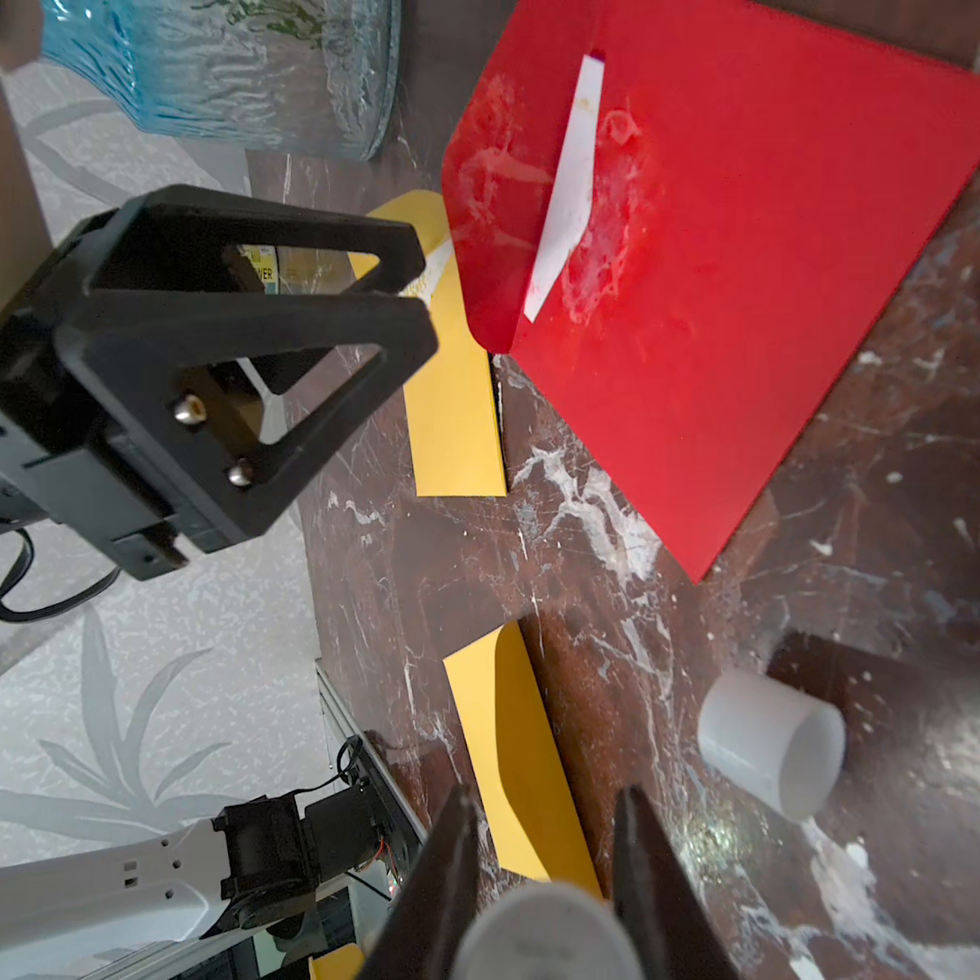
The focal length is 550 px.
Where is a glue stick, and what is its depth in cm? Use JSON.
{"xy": [545, 933], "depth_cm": 6.4}
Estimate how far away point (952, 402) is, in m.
0.10
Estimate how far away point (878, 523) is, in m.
0.11
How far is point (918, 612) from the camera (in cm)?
10.7
